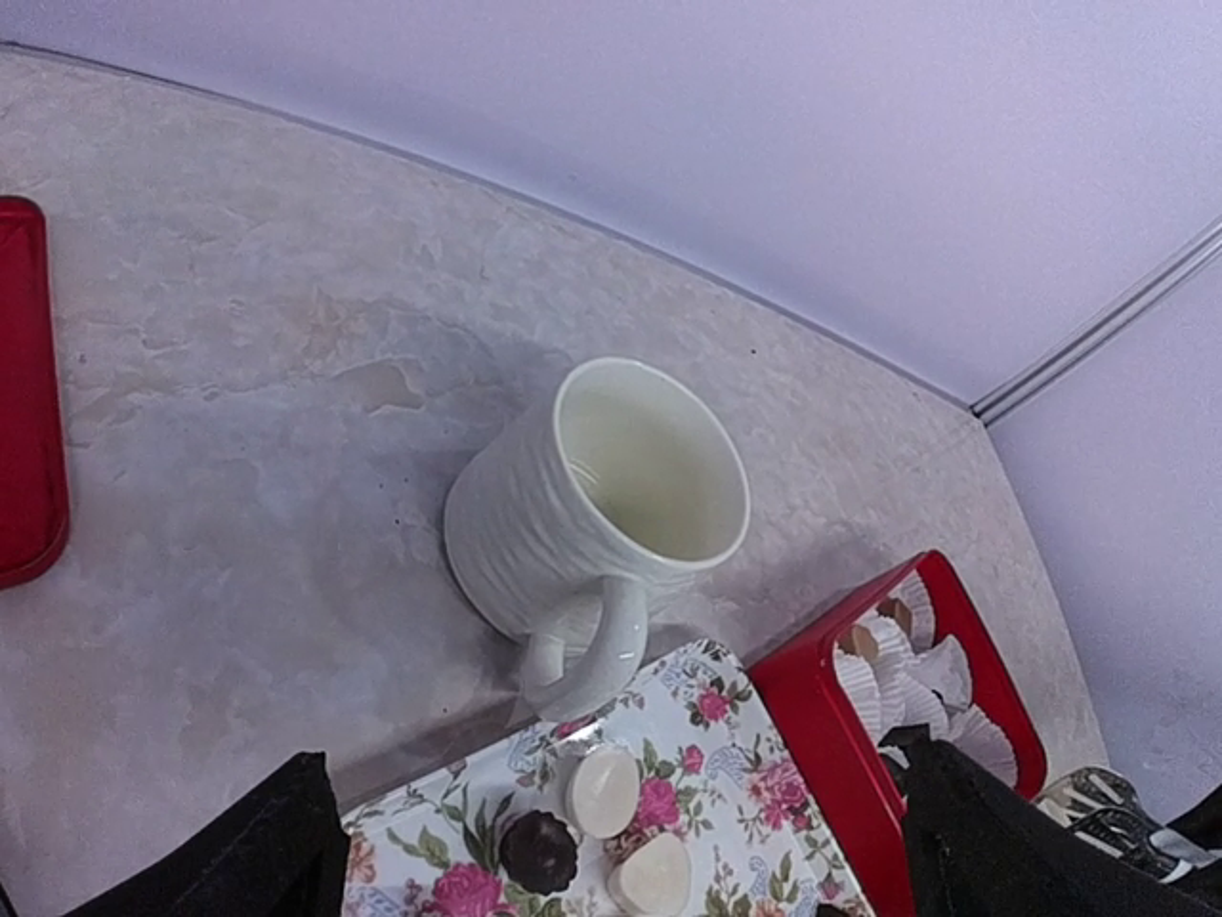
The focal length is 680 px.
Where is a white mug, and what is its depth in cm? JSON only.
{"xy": [527, 543], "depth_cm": 22.9}
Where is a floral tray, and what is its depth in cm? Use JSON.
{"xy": [722, 784], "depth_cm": 28.0}
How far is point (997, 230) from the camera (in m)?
0.574
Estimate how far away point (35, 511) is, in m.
0.169
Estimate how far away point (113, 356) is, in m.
0.216
